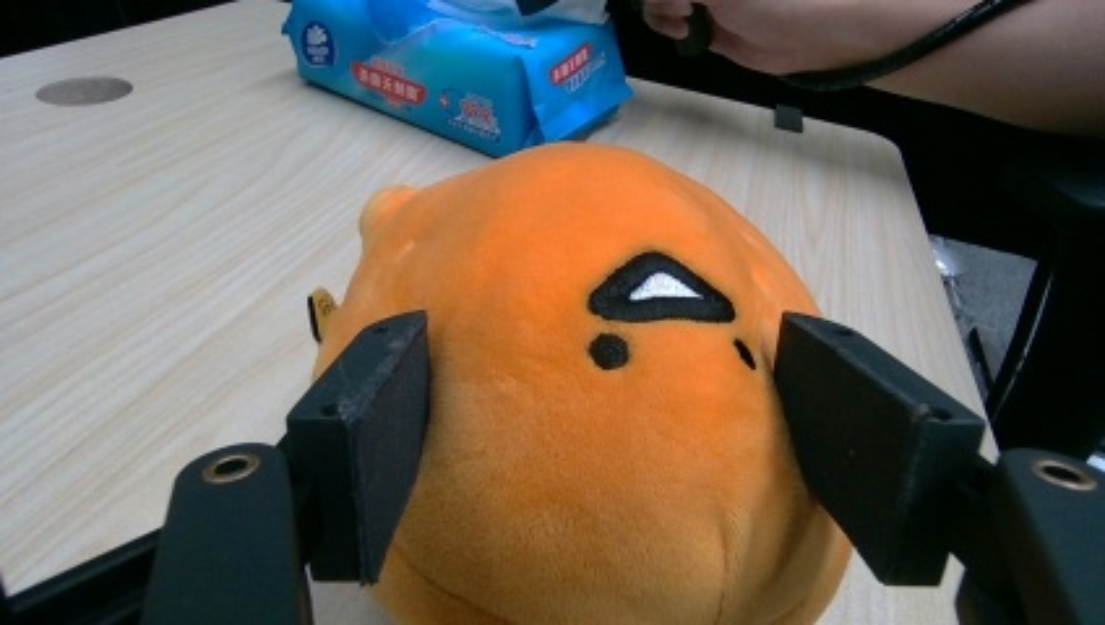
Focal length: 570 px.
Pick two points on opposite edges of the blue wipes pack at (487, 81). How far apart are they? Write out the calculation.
Physical span ≈ 22.3 cm
Edges: (297, 60), (626, 97)
Apparent span = √((626 − 297)² + (97 − 60)²) = 331 px
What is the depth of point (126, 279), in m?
0.229
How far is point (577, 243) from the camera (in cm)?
9.3
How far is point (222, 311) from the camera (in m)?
0.222
